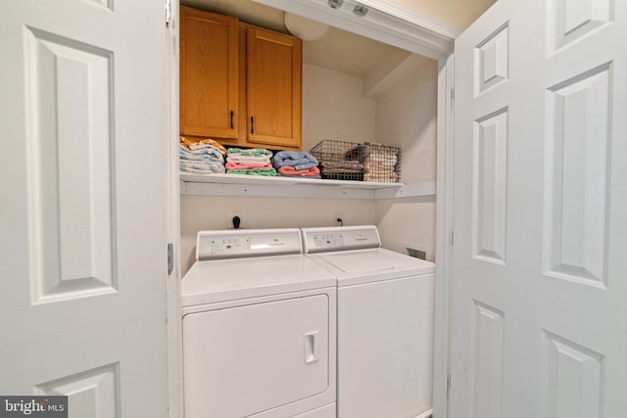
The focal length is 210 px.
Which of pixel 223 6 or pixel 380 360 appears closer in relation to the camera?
pixel 380 360

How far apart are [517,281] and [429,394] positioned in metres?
0.97

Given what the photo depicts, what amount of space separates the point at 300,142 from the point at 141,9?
108 cm

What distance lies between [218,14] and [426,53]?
134 centimetres

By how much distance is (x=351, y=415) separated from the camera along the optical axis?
110cm

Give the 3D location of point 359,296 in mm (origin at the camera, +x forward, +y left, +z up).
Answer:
(1111, -238, -455)

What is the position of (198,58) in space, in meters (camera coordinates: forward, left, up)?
(1.32, 0.72, 0.94)

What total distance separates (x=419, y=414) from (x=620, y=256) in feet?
4.33

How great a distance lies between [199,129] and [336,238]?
1.24 meters

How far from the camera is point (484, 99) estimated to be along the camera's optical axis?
102 centimetres

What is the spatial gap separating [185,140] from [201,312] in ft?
3.25

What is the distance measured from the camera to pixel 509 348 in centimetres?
92

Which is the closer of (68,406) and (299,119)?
(68,406)

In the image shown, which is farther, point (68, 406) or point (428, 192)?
point (428, 192)

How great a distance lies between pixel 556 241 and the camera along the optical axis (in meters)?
0.76

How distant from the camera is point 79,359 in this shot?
554 mm

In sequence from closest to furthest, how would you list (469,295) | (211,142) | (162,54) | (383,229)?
(162,54)
(469,295)
(211,142)
(383,229)

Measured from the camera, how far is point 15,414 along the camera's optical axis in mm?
504

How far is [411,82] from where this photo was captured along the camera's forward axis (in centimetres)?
168

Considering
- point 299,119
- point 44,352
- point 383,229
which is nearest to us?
point 44,352

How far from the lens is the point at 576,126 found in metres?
0.71

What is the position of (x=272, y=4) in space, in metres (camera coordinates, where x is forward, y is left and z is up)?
(0.96, 0.18, 0.92)

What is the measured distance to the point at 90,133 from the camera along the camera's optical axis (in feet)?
1.87
